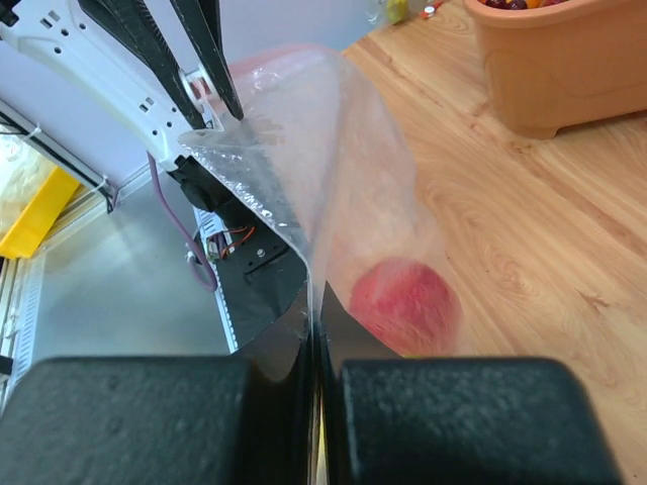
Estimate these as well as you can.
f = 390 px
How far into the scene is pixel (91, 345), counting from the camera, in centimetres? 58.0 centimetres.
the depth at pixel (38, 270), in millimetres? 757 millimetres.
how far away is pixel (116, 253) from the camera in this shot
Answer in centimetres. 67.9 centimetres.
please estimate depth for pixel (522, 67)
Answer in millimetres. 364 millimetres.
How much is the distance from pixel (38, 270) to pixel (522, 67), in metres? 0.866 metres.
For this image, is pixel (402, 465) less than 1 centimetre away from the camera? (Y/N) N.
